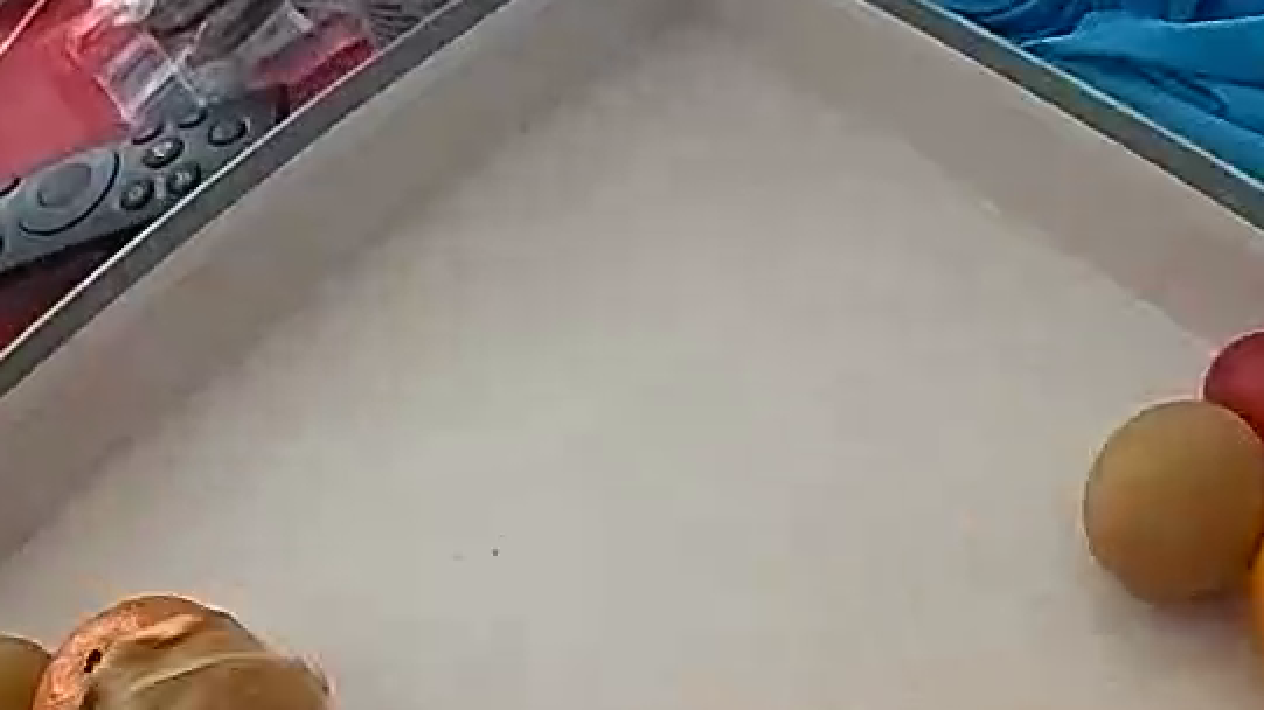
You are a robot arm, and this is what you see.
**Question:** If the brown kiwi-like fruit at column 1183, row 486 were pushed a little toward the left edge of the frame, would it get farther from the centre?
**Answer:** no

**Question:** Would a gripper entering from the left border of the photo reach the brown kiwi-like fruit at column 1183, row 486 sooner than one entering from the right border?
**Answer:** no

